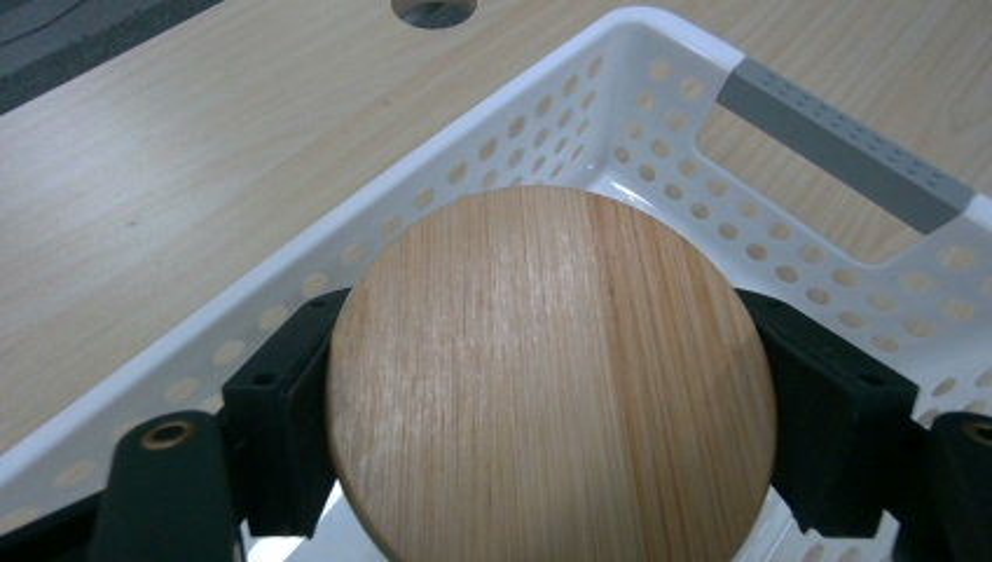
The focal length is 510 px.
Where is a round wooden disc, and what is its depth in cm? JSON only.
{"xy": [553, 401], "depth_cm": 6.5}
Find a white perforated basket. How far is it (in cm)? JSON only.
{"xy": [590, 122], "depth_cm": 21.2}
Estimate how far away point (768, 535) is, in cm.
17.2
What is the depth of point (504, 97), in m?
0.158
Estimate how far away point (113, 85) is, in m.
0.252
